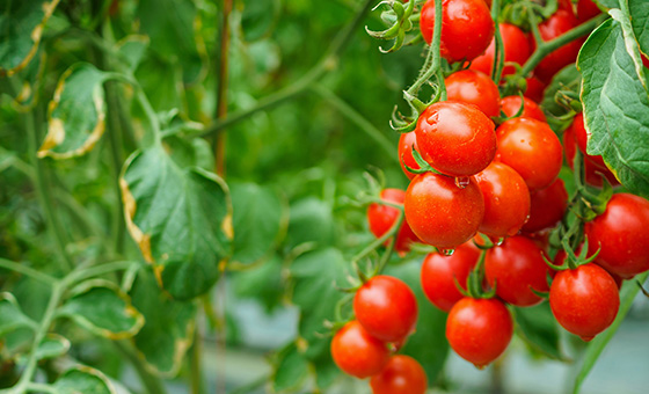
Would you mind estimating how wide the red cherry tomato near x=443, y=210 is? 1.1 in
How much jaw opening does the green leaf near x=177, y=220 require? 2.0 in
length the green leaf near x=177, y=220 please 2.9 in
